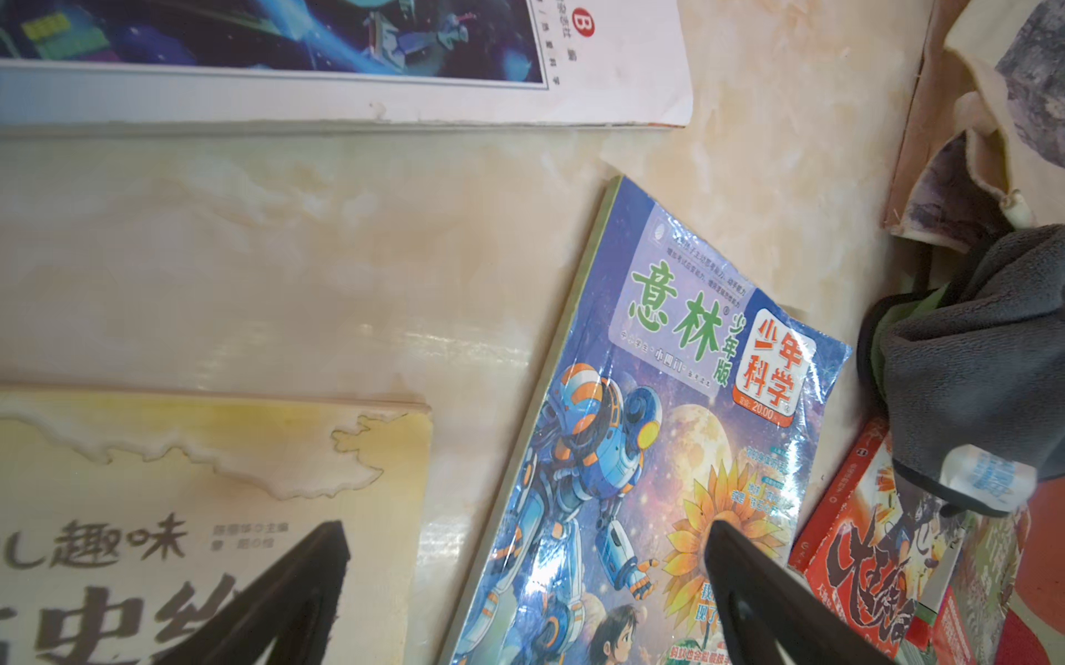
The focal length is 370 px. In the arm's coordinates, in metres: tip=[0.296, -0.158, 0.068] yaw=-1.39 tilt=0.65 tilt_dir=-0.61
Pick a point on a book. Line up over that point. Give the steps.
Book: pixel (671, 430)
Where the gripper would land: (460, 465)
Gap right in the image: about 0.105 m
Gap up in the image: about -0.001 m
Image right, in the arm's axes = (cos(yaw), sin(yaw)) = (cos(-1.39), sin(-1.39)) = (0.180, -0.984)
Image up, in the arm's axes = (-sin(yaw), cos(yaw)) = (0.984, 0.180)
Move = gap right * image right + gap up * image up = 0.105 * (0.180, -0.984) + (-0.001) * (0.984, 0.180) = (0.018, -0.103) m
Target = tip + move = (0.296, -0.158) + (0.018, -0.103) = (0.314, -0.261) m
Length of the move = sqrt(0.018^2 + (-0.103)^2) = 0.105 m
Lined up to begin with (within 0.02 m)? 0.105 >= 0.02, so no
